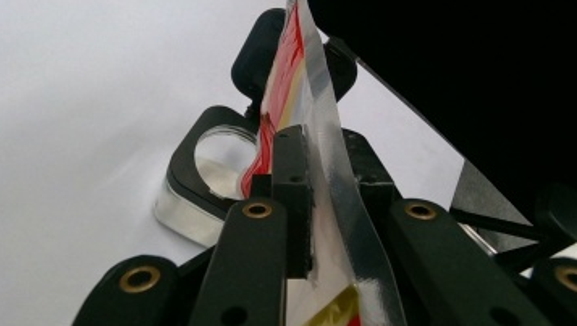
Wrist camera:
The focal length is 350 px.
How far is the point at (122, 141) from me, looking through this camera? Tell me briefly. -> Depth: 29.3 centimeters.
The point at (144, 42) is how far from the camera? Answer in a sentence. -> That's 34.5 centimeters.
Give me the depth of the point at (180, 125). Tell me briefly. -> About 32.4 centimeters from the camera.
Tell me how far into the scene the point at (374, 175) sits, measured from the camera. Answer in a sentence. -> The depth is 8.8 centimeters.
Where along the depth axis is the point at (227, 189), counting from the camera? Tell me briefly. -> Estimated at 31.8 centimeters.
